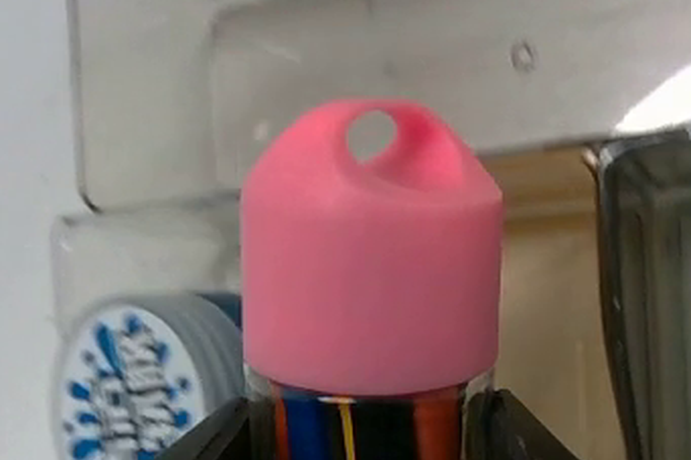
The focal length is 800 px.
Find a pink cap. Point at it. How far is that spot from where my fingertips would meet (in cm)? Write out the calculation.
Where the fingertips would meet: at (372, 411), depth ≈ 14.9 cm
Pink cap: at (371, 256), depth ≈ 11.0 cm
Forward = object depth - fingertip depth = 11.0 - 14.9 = -3.9 cm
Right of the fingertips ≈ 0.1 cm
Down from the fingertips ≈ -2.6 cm
Distance = √(forward² + right² + down²) = √((-3.9)² + 0.1² + (-2.6)²) = 4.7 cm
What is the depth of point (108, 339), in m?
0.206
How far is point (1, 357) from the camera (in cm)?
34.2
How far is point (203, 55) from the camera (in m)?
0.286
